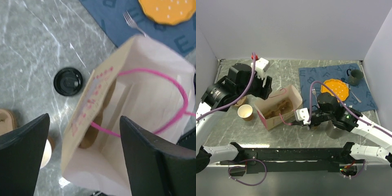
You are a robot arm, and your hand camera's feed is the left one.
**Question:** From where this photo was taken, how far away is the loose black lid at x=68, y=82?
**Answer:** 0.488 meters

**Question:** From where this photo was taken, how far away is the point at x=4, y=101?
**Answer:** 0.479 meters

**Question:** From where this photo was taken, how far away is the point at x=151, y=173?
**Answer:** 0.072 meters

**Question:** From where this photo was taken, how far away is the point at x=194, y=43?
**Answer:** 0.525 meters

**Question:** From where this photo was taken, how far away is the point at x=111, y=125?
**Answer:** 0.484 meters

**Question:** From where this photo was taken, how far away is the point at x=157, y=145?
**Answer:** 0.081 meters

